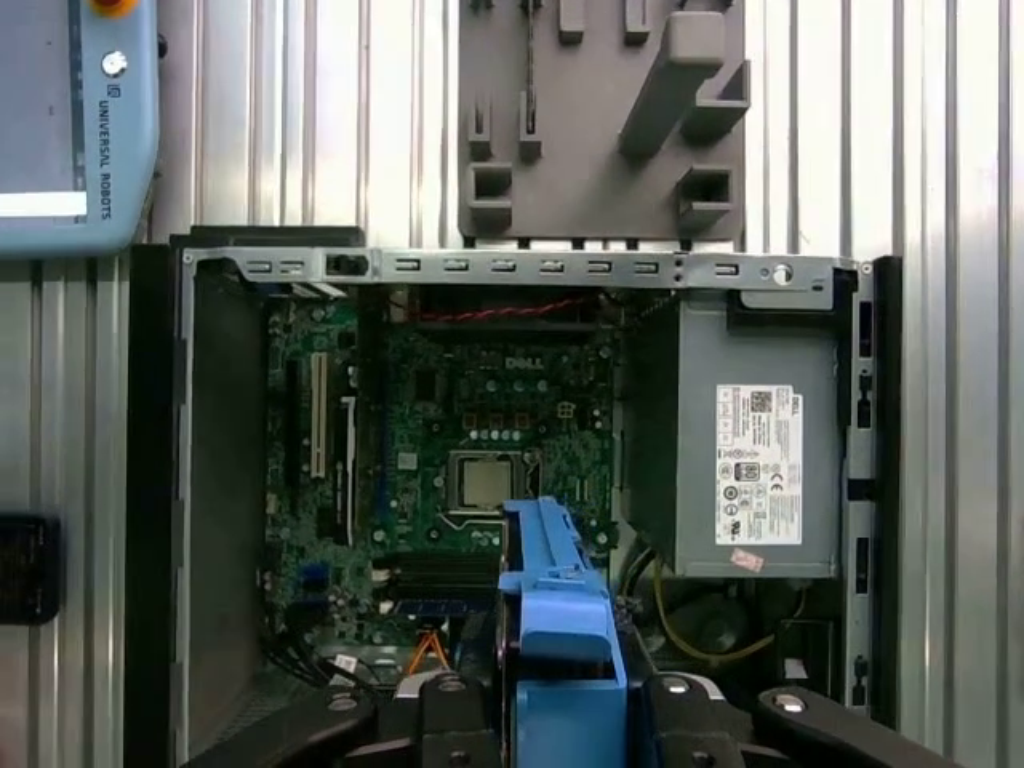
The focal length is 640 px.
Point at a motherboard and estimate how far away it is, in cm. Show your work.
Location: (407, 424)
Endpoints: (268, 472), (615, 478)
Apparent size = √((615 - 268)² + (478 - 472)²) = 347 px
Real size ≈ 24.5 cm
Distance from the camera = focal length × real size / apparent size = 640 × 24.5 / 347 = 45.2 cm
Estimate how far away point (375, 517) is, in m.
0.440
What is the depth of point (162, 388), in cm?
29.0
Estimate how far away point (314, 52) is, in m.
0.464
